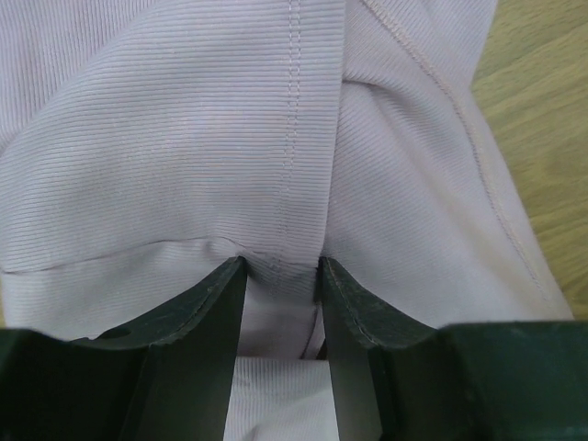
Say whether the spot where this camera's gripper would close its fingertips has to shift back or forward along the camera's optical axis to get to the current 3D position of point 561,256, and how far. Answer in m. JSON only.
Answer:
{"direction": "forward", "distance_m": 0.022}

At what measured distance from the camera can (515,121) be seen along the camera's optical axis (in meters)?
0.156

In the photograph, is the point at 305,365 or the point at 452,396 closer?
the point at 452,396

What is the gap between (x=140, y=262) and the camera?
0.144m

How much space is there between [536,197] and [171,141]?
0.524ft

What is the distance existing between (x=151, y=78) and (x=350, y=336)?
102mm

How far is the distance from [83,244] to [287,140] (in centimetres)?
8.3

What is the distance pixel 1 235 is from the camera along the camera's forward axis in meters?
0.124

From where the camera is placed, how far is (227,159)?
5.04 inches

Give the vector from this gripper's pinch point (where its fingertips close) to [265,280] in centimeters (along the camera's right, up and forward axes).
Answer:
(-0.7, -0.6, -0.1)

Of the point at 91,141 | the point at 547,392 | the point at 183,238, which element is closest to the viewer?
the point at 547,392

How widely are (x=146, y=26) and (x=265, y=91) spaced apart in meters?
0.043

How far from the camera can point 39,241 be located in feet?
0.411

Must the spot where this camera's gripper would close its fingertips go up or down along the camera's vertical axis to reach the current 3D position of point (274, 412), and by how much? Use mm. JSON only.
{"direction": "down", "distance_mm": 67}

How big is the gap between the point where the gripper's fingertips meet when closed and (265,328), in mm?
31

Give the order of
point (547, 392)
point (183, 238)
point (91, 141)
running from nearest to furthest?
point (547, 392) < point (91, 141) < point (183, 238)

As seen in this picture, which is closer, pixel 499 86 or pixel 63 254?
pixel 63 254

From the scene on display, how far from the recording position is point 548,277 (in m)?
0.169

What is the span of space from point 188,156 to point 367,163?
65mm

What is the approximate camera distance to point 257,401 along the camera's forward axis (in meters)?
0.154

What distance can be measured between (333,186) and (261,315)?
65mm

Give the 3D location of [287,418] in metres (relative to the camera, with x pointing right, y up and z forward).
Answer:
(-0.004, -0.089, 0.165)

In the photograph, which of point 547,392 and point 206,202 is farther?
point 206,202

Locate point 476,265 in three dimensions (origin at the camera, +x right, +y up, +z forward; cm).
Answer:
(7.7, -1.7, 15.4)

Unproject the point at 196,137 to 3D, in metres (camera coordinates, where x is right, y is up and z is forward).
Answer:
(-0.035, 0.031, 0.125)

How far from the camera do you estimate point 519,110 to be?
0.155 meters

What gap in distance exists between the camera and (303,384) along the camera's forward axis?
0.155 metres
